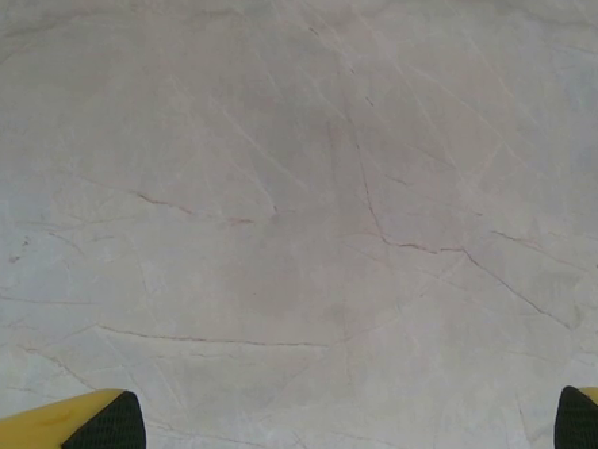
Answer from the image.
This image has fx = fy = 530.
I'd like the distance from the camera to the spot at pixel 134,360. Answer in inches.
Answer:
About 8.3 inches
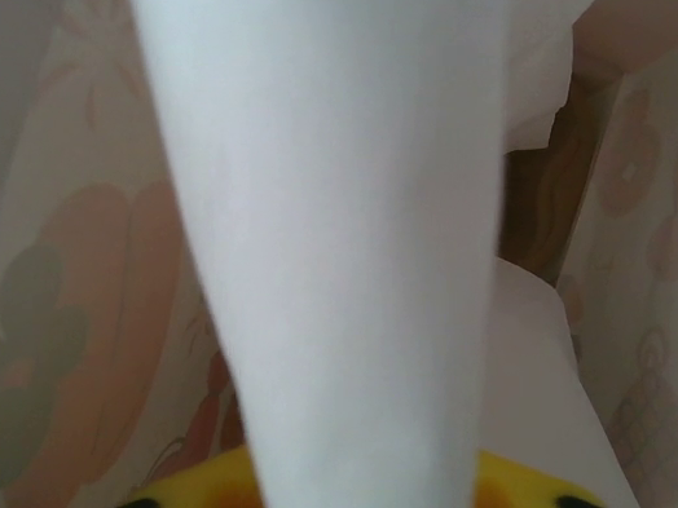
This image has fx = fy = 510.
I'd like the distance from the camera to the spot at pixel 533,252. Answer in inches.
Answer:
About 10.0 inches
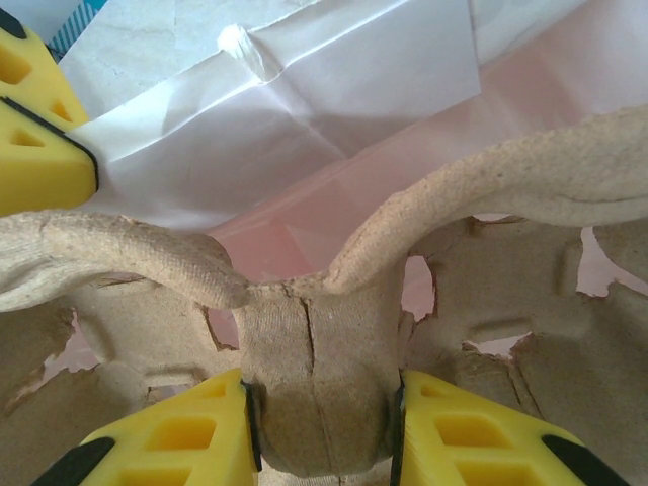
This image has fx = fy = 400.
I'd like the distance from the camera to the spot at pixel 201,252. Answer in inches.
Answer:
About 2.7 inches
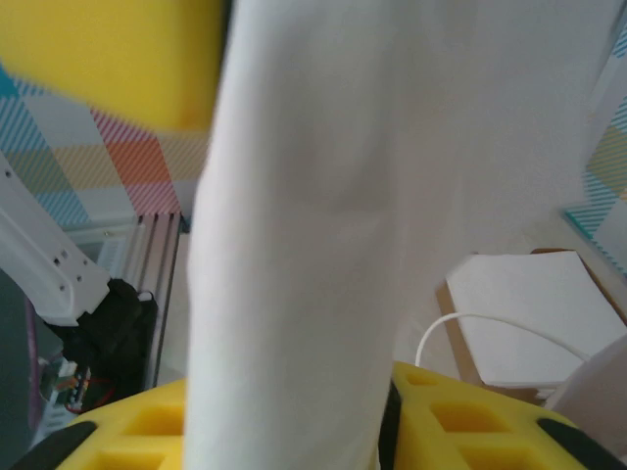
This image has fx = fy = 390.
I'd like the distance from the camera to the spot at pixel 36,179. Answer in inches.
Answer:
About 25.6 inches
